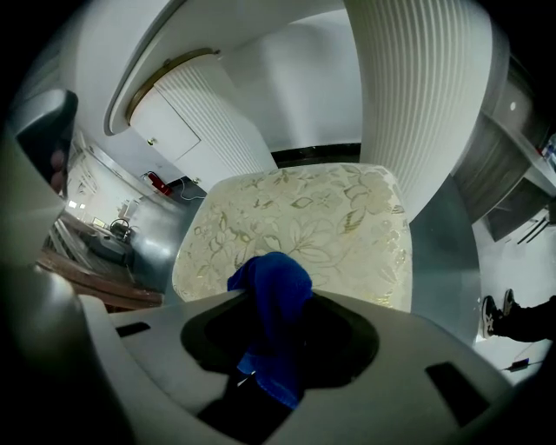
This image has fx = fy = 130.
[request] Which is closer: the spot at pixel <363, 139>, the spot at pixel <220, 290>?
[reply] The nearer one is the spot at pixel <220, 290>.
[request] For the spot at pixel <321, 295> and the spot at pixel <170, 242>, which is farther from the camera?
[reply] The spot at pixel <170, 242>, by depth.
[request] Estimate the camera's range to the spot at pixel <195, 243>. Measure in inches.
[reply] 7.2 inches from the camera.
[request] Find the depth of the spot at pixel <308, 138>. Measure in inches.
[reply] Its depth is about 27.3 inches.
